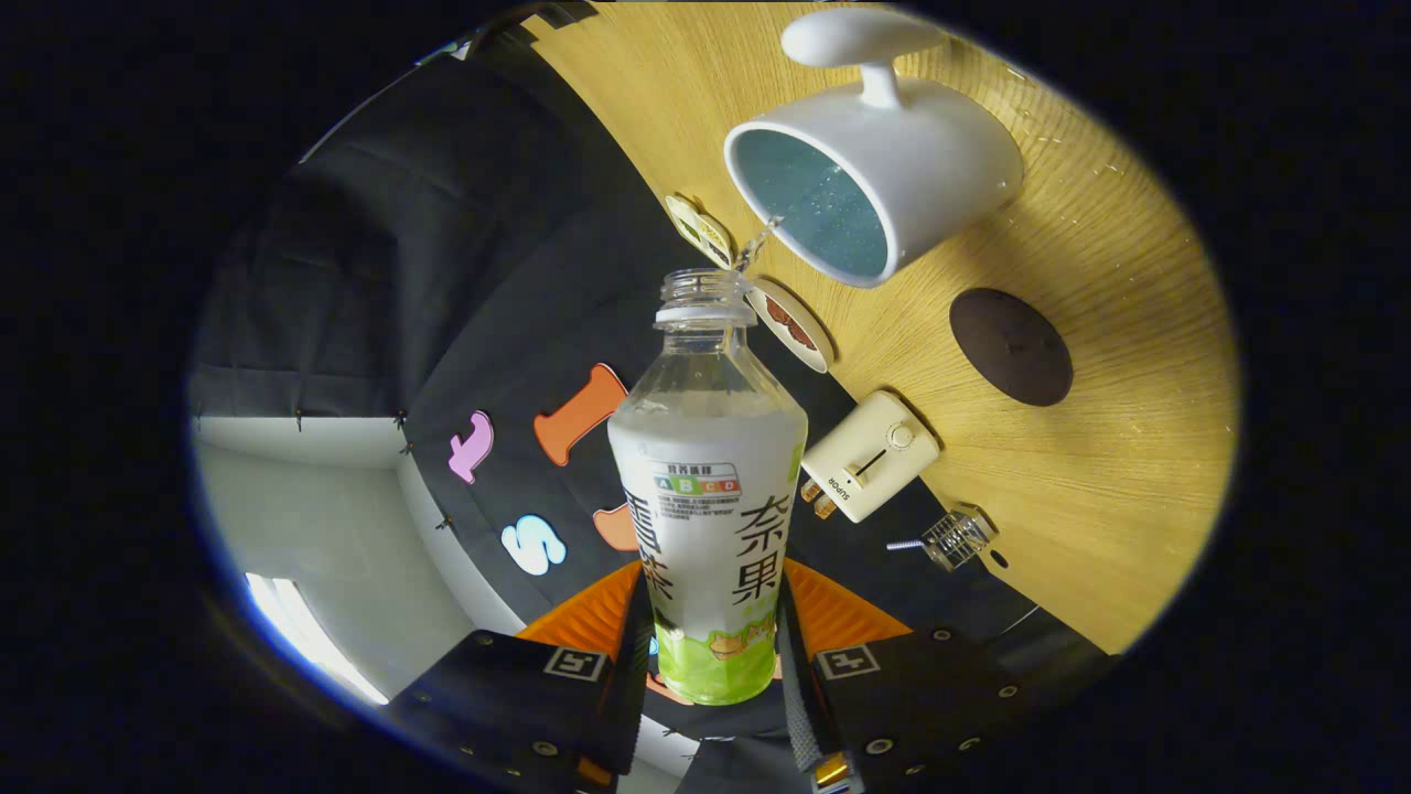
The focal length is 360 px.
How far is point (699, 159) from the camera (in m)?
0.305
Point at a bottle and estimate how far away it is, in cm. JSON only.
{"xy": [711, 518], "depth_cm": 8.9}
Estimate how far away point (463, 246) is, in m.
0.784
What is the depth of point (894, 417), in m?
0.356
